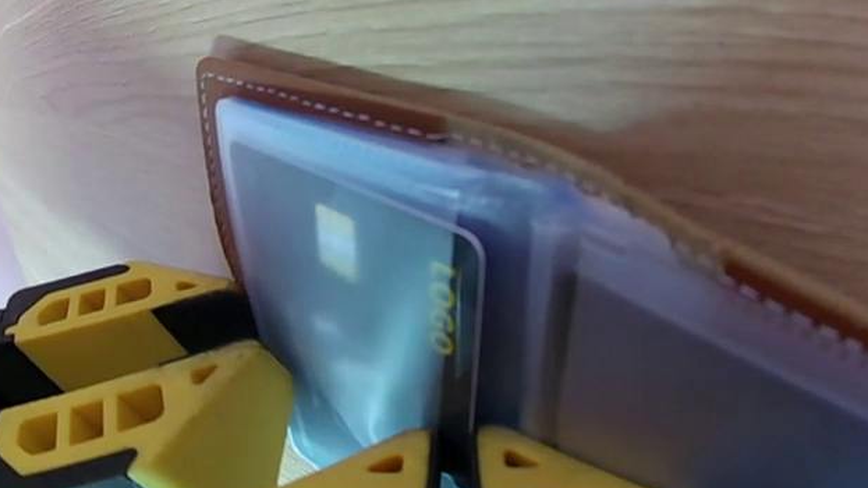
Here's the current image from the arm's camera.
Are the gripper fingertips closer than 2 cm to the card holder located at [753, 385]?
No
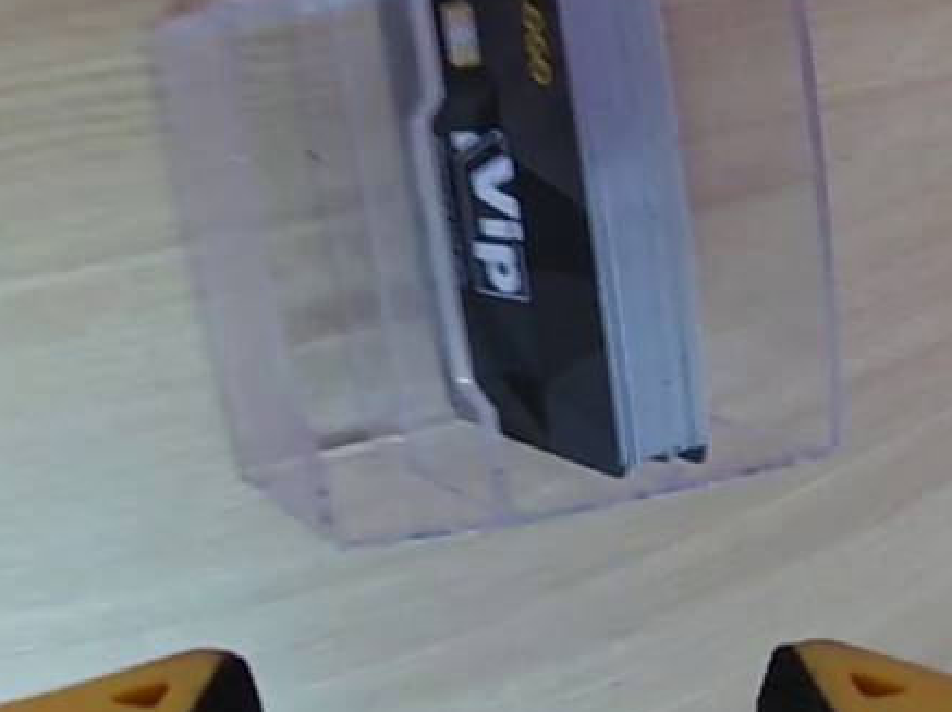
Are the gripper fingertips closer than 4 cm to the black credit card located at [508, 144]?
No
